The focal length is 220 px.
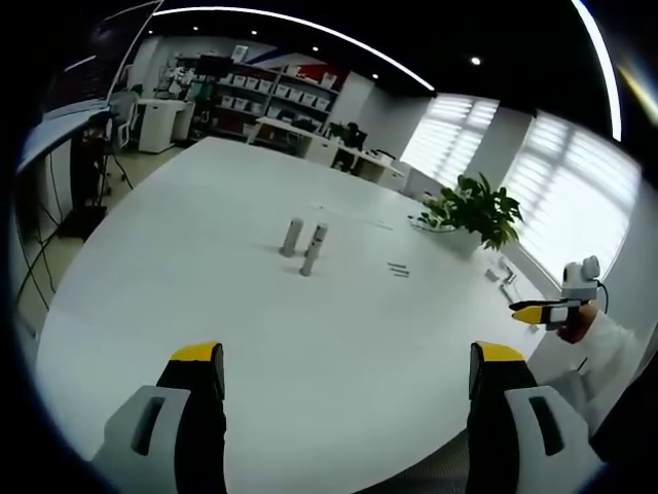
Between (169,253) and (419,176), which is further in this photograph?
(419,176)

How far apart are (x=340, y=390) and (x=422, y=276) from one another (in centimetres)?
38.0

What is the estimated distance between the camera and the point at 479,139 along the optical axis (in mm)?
2530

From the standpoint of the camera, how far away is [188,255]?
25.8 cm

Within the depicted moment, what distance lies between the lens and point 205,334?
0.187 meters

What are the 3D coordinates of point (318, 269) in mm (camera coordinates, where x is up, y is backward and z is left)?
(-30, -369, 44)

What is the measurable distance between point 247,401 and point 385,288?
0.311 metres

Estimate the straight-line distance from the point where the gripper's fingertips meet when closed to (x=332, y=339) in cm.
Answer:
15.7

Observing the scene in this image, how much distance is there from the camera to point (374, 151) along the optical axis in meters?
3.652

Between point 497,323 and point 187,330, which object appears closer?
point 187,330

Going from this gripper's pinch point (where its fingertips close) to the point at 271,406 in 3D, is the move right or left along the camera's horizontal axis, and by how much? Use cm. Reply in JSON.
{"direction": "left", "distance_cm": 7.2}

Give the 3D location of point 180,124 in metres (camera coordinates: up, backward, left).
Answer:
(2.054, -2.318, 2.640)

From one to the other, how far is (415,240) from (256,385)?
26.29 inches

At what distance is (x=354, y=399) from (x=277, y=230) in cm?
32.7

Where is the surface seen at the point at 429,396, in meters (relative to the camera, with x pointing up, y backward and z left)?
(-0.198, -0.233, -0.116)

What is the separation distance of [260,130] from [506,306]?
5136 mm

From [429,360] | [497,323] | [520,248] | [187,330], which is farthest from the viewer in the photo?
[520,248]

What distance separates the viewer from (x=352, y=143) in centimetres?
348.1

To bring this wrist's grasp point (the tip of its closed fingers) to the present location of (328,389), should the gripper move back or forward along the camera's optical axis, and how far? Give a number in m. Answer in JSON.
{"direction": "forward", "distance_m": 0.086}

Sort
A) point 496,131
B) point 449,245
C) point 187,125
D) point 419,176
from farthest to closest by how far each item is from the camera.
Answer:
point 187,125 → point 496,131 → point 419,176 → point 449,245

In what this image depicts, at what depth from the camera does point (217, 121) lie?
3712mm

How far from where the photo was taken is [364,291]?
37.1 cm

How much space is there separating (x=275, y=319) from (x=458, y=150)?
369.5cm

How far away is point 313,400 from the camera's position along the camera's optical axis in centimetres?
18.3

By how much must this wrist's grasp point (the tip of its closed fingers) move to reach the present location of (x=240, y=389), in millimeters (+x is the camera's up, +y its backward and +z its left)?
(-73, -44, 102)

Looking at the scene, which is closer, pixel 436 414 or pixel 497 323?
pixel 436 414

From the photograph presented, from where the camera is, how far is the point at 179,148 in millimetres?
2384
